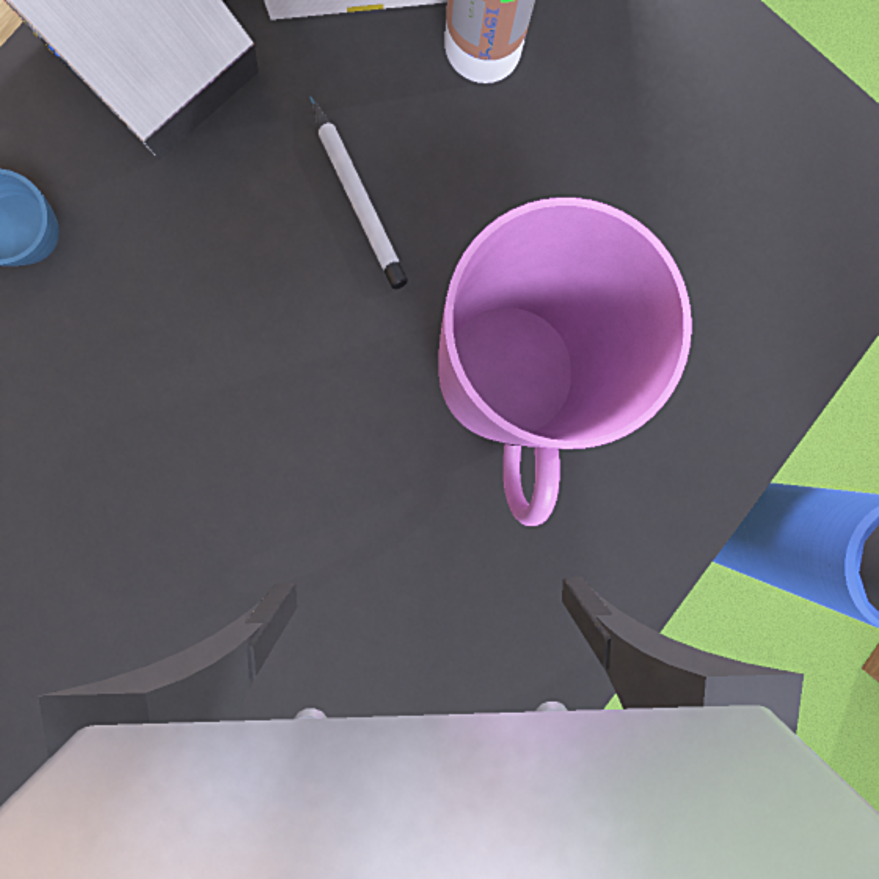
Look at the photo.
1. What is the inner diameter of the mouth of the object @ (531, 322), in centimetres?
9
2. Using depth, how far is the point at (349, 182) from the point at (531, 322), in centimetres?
14
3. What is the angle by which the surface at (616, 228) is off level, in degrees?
89
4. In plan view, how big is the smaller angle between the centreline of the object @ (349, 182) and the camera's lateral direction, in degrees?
64
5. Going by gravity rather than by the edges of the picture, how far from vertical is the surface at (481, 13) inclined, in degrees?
0
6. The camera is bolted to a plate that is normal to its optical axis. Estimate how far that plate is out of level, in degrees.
3
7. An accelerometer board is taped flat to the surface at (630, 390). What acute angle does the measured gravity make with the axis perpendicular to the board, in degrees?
89
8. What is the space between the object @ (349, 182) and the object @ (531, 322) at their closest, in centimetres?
4
